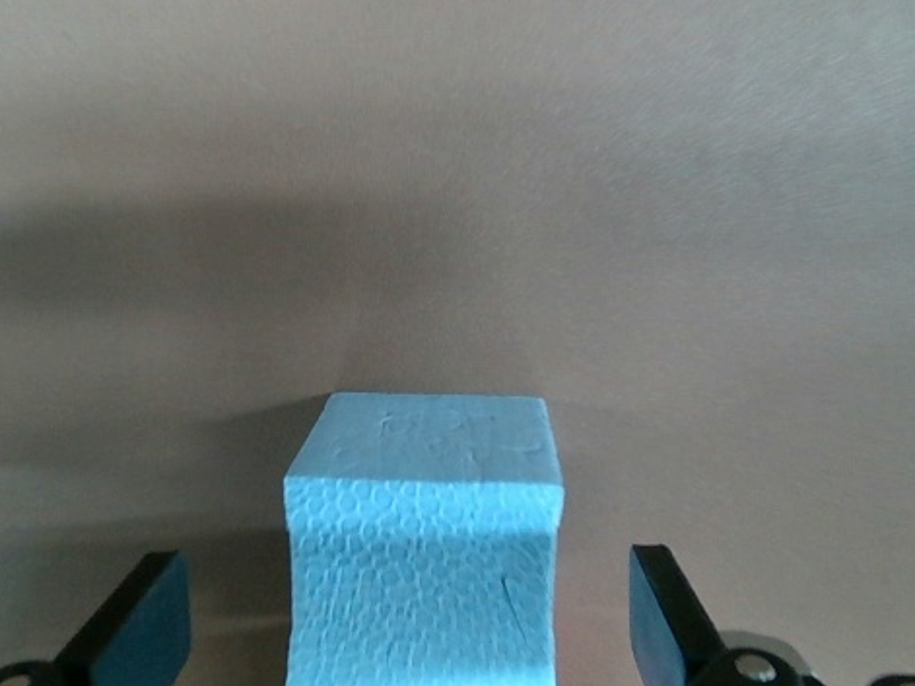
Robot, how far are your fingertips from the light blue foam cube seen at column 422, row 541? Use cm. No need to be exact.
1 cm
